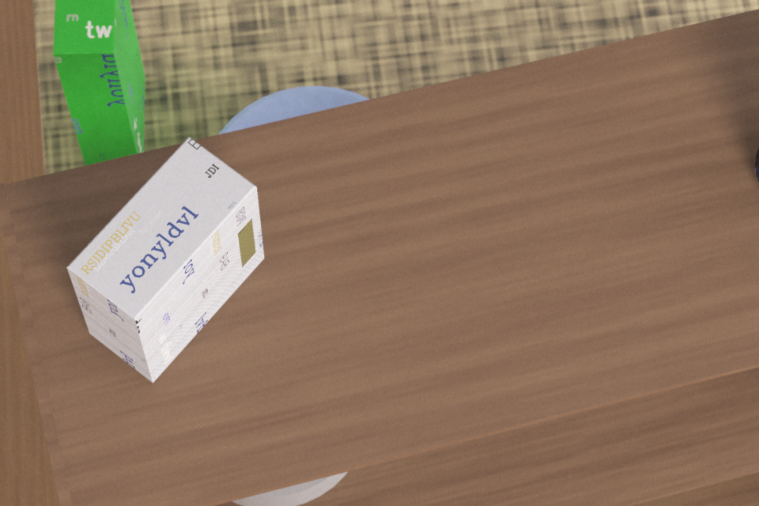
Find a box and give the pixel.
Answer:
(169, 258)

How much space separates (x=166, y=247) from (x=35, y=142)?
1408 mm

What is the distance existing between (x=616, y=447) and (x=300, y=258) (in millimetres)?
267

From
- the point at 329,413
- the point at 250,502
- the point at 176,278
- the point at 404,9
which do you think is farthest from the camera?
the point at 404,9

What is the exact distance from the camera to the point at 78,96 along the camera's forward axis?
1.268 metres

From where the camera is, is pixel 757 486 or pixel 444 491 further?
pixel 757 486

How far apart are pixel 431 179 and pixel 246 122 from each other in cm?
46.7

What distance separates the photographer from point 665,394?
3.645ft

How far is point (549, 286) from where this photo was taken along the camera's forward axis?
91.8 cm

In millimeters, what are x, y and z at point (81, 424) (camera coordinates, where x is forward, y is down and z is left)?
(888, 78, 135)

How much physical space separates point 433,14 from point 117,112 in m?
0.276

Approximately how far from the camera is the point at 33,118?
87.34 inches

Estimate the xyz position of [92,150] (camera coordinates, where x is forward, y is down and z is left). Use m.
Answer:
(1.341, -0.070, 0.197)

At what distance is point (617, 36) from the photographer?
144.0cm

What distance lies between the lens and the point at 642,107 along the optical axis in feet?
3.136

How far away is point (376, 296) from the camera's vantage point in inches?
36.02

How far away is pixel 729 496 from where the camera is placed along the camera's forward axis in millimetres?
1297

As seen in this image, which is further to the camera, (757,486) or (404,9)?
(404,9)
